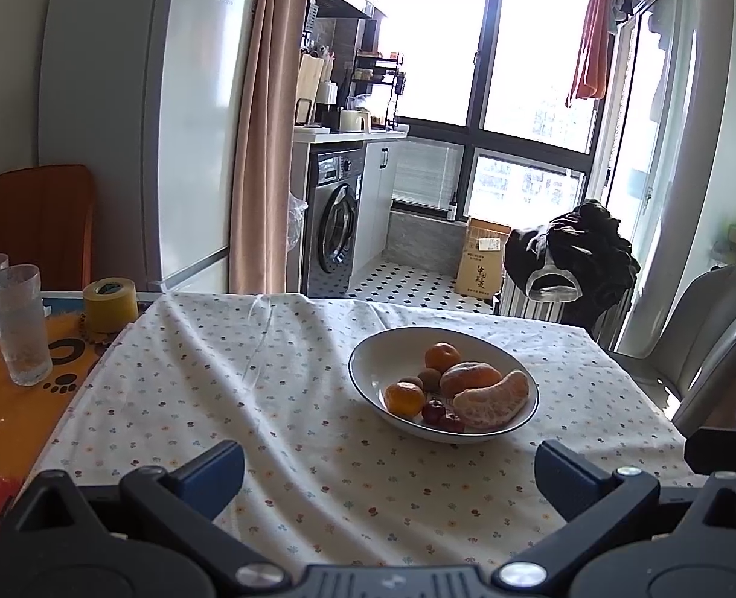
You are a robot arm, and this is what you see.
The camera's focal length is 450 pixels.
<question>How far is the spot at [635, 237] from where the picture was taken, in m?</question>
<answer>1.552 metres</answer>
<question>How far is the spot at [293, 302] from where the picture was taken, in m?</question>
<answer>0.676 metres</answer>
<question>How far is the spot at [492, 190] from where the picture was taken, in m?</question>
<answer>2.914 metres</answer>
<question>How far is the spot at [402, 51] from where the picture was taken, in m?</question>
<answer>2.758 metres</answer>
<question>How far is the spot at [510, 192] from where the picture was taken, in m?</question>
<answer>2.881 metres</answer>
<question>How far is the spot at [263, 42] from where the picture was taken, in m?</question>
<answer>1.159 metres</answer>
